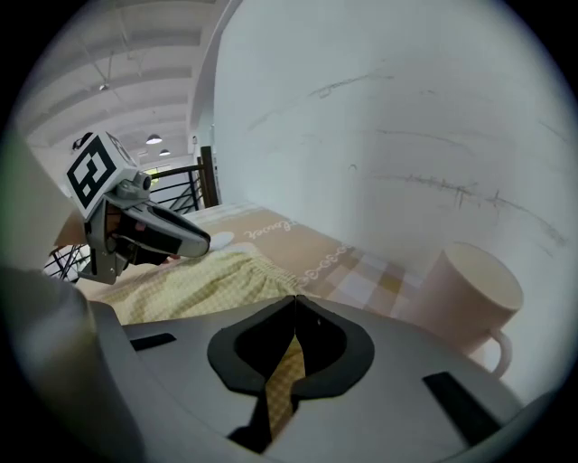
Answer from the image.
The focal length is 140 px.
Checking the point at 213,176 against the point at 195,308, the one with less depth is the point at 195,308.
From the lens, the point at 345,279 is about 16.9 centimeters away.
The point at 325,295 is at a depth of 15.0 centimeters.
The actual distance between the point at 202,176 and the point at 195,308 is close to 228.7 centimeters.
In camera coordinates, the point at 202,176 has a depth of 178.9 centimeters.
